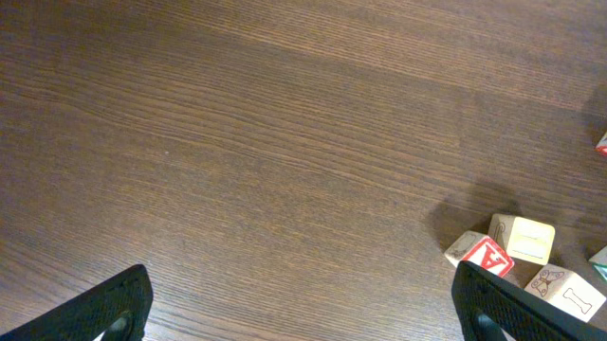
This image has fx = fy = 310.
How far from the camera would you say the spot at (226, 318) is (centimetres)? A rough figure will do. approx. 27 cm
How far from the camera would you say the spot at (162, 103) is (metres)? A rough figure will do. approx. 0.28 m
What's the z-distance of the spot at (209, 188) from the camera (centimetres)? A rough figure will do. approx. 28 cm
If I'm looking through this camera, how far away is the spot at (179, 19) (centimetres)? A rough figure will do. approx. 29 cm
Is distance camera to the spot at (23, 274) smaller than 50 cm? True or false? true
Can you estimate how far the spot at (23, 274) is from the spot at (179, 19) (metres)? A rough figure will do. approx. 0.28 m
